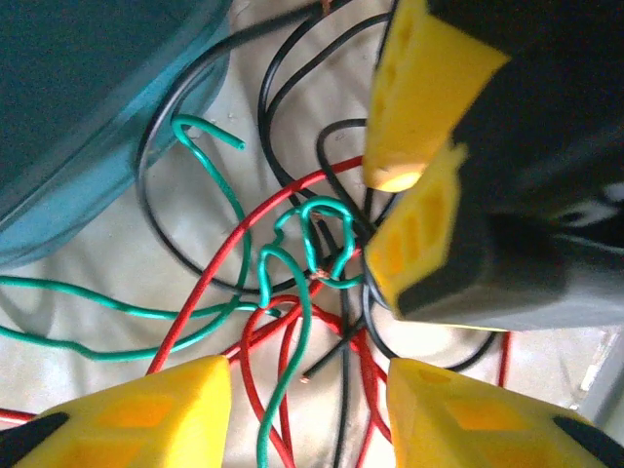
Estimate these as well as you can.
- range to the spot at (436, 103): 0.09 meters
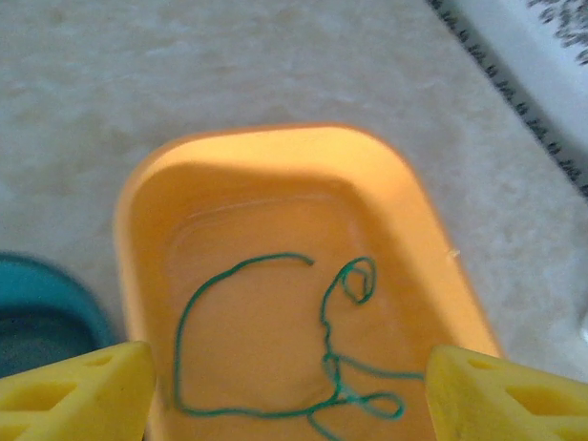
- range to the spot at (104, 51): 0.27 meters
